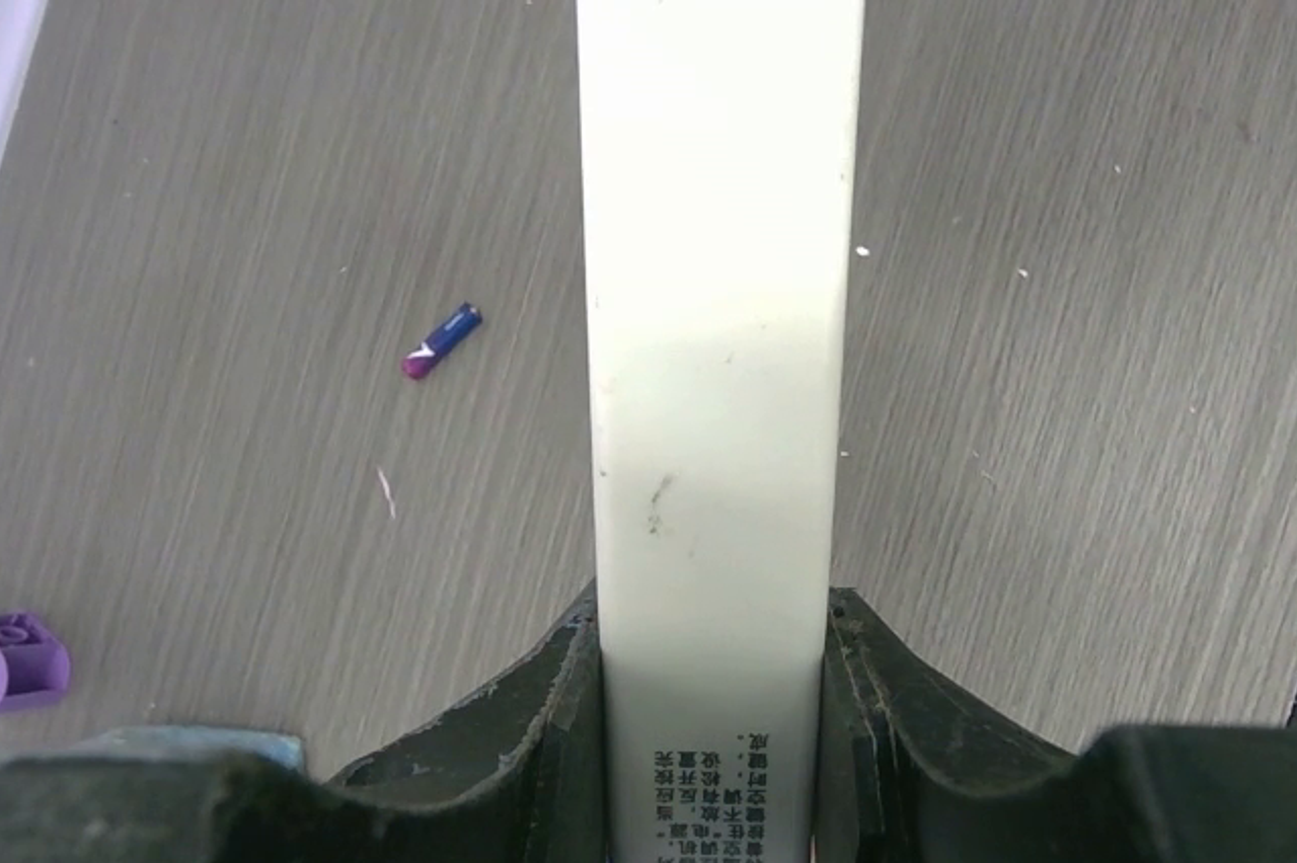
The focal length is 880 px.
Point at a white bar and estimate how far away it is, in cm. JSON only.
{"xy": [716, 75], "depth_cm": 8.8}
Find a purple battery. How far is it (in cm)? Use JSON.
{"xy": [461, 325], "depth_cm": 39.2}
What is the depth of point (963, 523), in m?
0.33
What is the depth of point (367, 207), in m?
0.42
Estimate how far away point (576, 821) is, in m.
0.09
